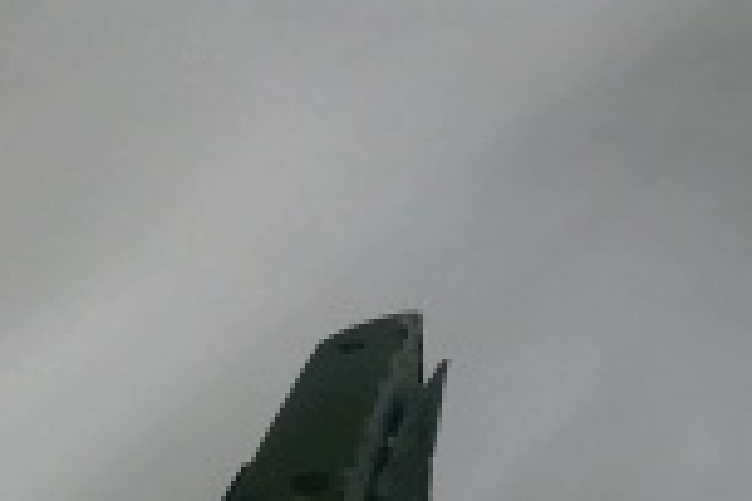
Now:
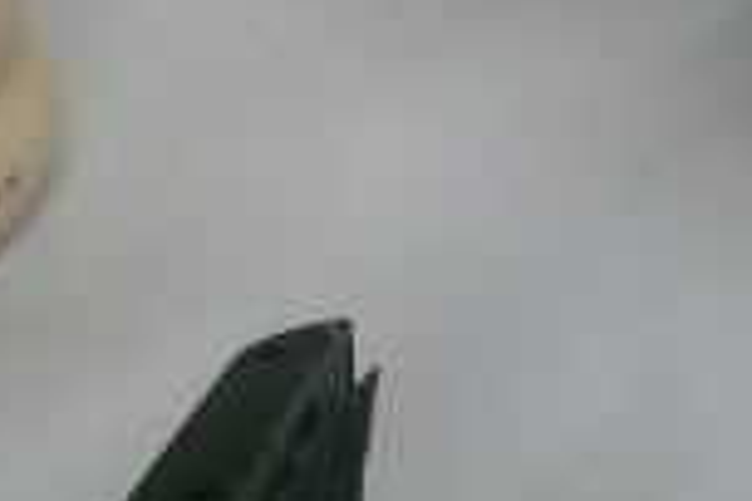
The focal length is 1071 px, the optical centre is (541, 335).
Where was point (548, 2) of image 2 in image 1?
out of view
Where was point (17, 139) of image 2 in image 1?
out of view
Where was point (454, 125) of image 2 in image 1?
[358, 90]
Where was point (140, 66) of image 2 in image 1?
[32, 40]
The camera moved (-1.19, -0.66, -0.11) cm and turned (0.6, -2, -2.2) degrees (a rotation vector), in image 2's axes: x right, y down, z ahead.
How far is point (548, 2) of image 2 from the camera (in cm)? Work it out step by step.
In image 1: out of view, so can't triangulate
Depth ≈ 29.9 cm
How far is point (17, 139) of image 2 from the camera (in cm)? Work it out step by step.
In image 1: out of view, so can't triangulate
Depth ≈ 20.6 cm
